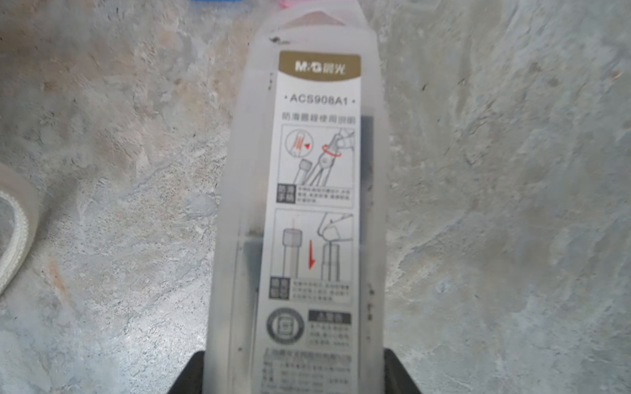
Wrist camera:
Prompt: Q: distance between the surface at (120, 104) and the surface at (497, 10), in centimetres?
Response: 24.7 centimetres

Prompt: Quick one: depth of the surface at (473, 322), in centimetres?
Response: 21.0 centimetres

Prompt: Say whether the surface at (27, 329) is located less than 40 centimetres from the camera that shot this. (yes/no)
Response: yes

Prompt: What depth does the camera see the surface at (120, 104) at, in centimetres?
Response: 21.2 centimetres

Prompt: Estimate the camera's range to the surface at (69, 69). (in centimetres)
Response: 21.2 centimetres

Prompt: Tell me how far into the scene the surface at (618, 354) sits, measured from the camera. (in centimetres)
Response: 20.8 centimetres

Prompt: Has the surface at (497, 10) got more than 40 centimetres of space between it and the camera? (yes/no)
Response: no

